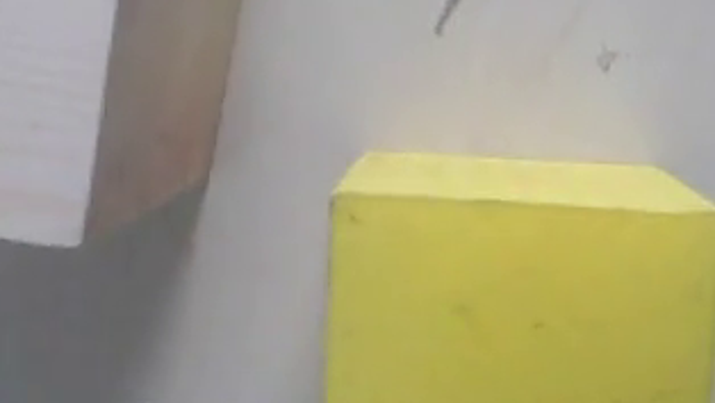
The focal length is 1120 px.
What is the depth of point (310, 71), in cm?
22.0
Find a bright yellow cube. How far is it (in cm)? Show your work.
Pixel: (524, 306)
Opposite edges: (329, 360), (713, 376)
Apparent size = sqrt((713 - 329)**2 + (376 - 360)**2) = 384 px
Actual size ~ 5.8 cm
Depth = focal length * actual size / apparent size = 1120 * 5.8 / 384 = 16.9 cm
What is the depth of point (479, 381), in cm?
17.0
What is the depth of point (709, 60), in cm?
22.2
